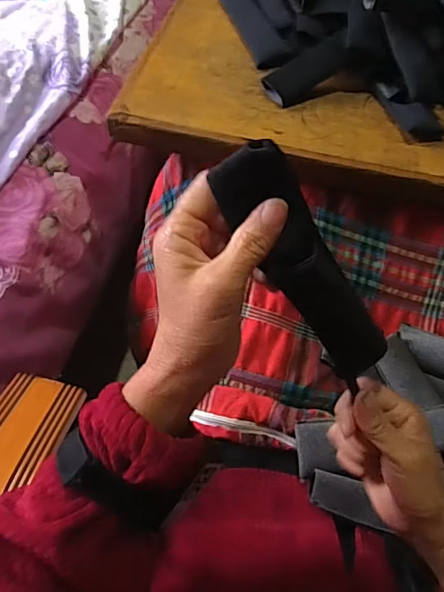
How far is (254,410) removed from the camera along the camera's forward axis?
48.3cm

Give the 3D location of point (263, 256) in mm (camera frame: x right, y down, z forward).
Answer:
(23, -22, 262)

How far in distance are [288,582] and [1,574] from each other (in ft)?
0.67

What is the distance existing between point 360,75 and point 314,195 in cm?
17.8

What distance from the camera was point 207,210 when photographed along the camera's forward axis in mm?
282

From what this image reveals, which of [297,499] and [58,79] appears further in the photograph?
[58,79]

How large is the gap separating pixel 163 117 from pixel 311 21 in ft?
0.75

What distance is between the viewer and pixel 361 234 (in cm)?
55.7

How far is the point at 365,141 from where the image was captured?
1.728ft

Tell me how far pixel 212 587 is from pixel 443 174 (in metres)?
0.45

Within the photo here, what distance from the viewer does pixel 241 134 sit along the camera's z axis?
1.711ft

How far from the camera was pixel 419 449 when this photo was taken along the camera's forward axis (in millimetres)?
325

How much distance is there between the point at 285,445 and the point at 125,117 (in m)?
0.39

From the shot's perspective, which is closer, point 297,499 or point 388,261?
point 297,499

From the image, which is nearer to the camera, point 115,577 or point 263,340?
point 115,577

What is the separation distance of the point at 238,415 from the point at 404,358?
0.20m

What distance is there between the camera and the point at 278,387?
496 millimetres

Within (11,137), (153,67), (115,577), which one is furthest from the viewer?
(11,137)

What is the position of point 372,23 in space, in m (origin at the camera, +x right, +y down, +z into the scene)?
(0.176, -0.320, 0.552)

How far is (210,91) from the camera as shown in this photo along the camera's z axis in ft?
1.86

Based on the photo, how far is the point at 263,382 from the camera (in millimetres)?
494

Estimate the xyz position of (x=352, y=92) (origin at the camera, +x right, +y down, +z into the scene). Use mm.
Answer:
(161, -252, 583)

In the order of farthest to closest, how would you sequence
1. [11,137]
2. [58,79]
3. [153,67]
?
1. [58,79]
2. [11,137]
3. [153,67]
